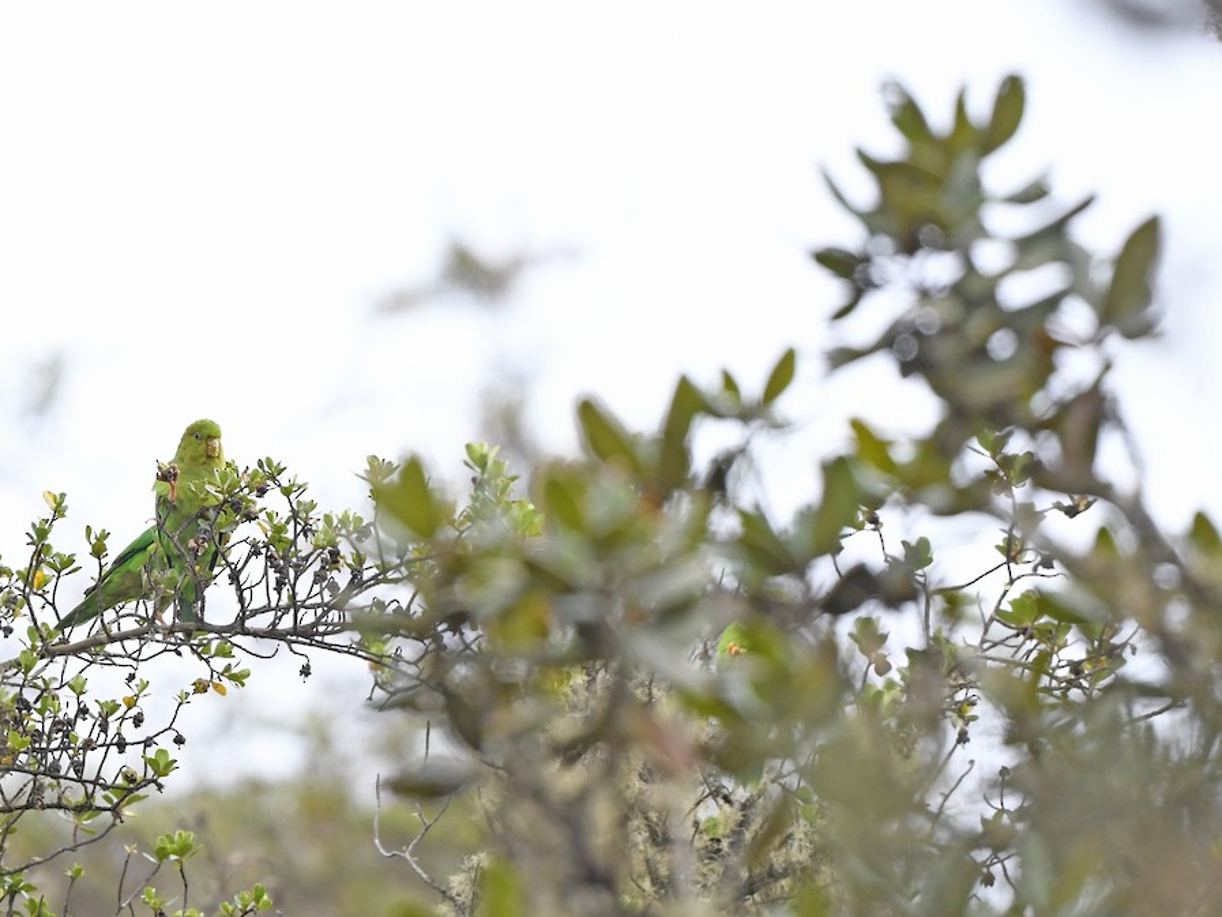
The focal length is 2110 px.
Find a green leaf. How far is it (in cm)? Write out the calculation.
Location: (1132, 280)
Opposite edges: (1119, 330), (1150, 215)
Size in pixels = sqrt((1150 - 1119)^2 + (330 - 215)^2) = 119 px
True size: about 4.5 cm
Depth = focal length * true size / size in pixels = 2110 * 4.5 / 119 = 79.8 cm
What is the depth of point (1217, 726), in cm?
77.2
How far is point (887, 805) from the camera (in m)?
0.734
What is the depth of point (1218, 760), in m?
0.773
